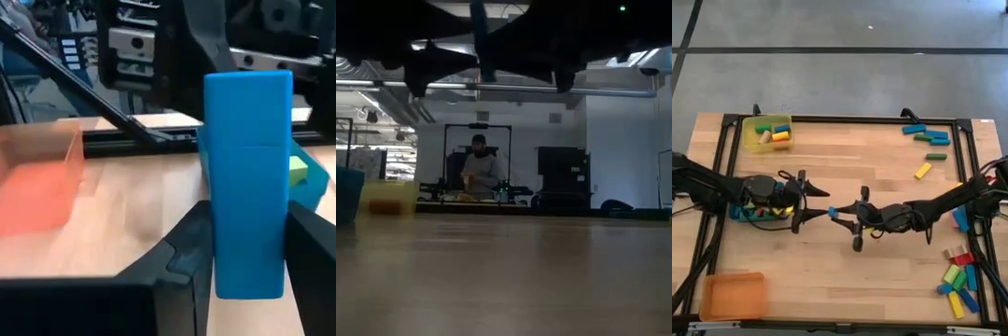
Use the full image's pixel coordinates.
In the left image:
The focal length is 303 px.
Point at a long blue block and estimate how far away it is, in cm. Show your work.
Location: (247, 177)
Edges: (209, 186), (288, 184)
Size in pixels = √((288 − 209)² + (186 − 184)²) = 79 px
Physical size ≈ 2.5 cm
Distance = focal length × physical size ÷ size in pixels = 303 × 2.5 ÷ 79 = 9.6 cm
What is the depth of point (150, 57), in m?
0.163
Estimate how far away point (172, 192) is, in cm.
42.3
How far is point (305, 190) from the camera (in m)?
0.323
